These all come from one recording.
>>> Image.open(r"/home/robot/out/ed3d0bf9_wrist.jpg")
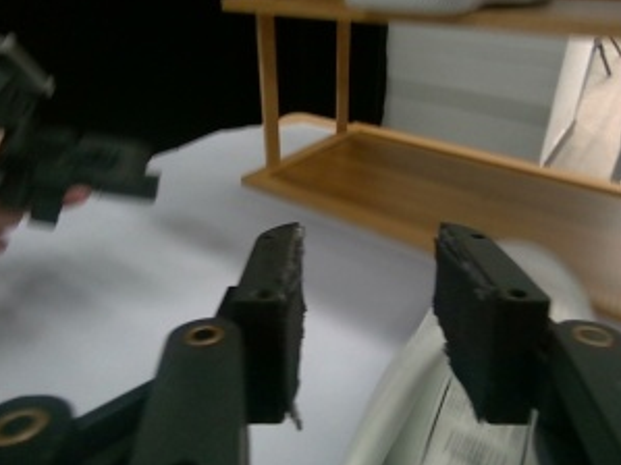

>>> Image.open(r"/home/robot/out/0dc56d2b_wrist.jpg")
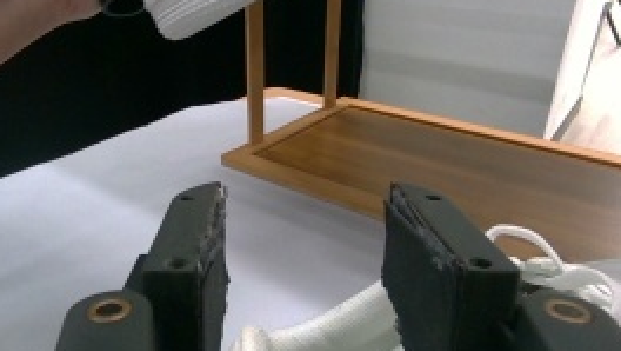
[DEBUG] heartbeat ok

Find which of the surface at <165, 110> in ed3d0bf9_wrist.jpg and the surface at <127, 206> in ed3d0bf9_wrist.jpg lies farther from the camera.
surface at <165, 110> in ed3d0bf9_wrist.jpg

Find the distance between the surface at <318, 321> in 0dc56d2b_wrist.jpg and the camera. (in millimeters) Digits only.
196

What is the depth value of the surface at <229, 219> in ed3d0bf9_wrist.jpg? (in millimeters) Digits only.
450

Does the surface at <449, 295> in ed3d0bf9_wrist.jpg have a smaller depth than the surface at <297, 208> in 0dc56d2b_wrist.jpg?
Yep.

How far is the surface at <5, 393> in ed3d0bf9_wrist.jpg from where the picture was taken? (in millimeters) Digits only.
286

